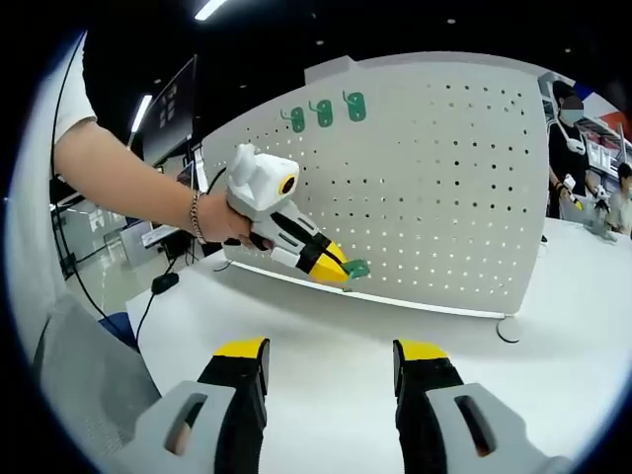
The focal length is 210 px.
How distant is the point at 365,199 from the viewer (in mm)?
299

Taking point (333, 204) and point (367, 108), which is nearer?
point (367, 108)

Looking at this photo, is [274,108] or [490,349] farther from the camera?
[274,108]

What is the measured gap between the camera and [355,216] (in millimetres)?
317

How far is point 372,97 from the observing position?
230mm

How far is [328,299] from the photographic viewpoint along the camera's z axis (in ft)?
1.242

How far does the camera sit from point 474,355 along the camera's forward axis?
0.198 metres

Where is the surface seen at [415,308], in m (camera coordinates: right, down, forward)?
(0.148, 0.111, 0.318)

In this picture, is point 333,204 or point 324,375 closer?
point 324,375

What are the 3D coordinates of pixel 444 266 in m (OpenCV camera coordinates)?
(0.172, 0.034, 0.270)

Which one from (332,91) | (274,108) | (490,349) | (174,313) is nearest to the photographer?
(490,349)

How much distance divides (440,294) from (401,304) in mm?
72

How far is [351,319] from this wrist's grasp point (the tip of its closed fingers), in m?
0.207

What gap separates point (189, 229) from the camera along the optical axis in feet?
0.806

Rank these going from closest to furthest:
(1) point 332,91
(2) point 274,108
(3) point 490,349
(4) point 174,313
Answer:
(3) point 490,349 → (1) point 332,91 → (2) point 274,108 → (4) point 174,313

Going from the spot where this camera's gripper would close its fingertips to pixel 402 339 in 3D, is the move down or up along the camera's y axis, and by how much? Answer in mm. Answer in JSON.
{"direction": "down", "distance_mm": 82}

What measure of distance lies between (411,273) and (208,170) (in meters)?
0.543

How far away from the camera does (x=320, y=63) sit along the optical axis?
2.195 metres

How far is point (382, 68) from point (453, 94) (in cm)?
10.1

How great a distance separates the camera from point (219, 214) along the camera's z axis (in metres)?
0.234

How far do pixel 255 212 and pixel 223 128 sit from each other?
337mm

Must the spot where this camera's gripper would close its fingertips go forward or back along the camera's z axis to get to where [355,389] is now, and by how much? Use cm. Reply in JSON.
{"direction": "forward", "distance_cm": 7.2}

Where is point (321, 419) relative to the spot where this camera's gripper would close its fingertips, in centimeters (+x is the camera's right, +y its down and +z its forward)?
(-1.7, 13.4, 3.7)

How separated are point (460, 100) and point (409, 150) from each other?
0.105 meters

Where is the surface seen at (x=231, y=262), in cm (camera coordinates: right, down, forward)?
(-28.9, 5.9, 58.5)

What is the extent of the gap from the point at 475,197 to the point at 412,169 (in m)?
0.093

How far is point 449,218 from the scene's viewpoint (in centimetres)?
24.4
